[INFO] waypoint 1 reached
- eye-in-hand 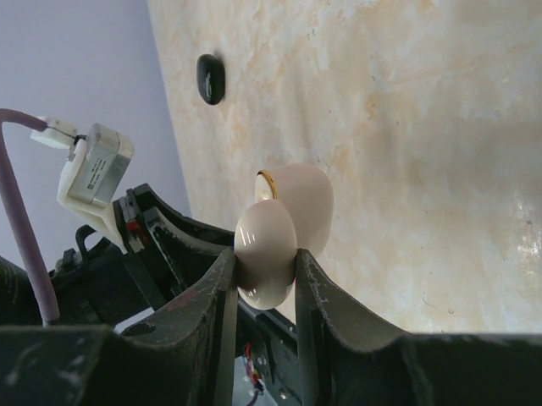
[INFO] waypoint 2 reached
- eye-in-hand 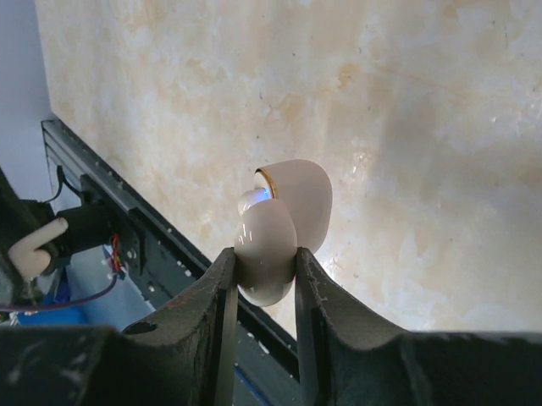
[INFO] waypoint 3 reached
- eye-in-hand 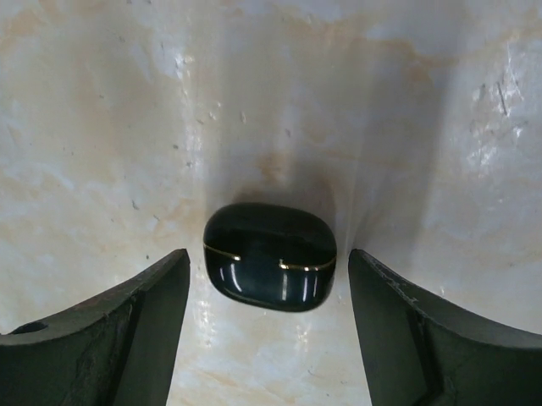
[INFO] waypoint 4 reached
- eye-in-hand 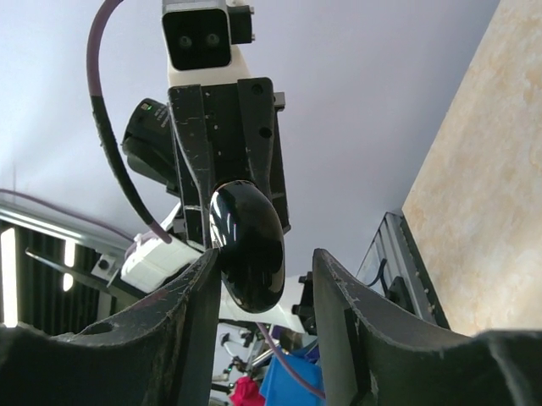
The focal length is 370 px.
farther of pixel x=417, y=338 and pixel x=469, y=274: pixel x=469, y=274
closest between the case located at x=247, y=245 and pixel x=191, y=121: the case located at x=247, y=245
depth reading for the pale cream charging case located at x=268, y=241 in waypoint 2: 12 cm
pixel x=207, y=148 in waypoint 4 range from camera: 21 cm
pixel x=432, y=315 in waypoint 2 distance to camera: 20 cm
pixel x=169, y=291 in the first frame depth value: 26 cm
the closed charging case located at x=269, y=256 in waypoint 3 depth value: 13 cm
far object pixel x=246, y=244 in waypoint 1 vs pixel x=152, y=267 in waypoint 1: pixel x=152, y=267 in waypoint 1
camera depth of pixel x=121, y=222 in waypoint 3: 18 cm
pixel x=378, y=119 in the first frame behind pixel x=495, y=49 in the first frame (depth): 7 cm
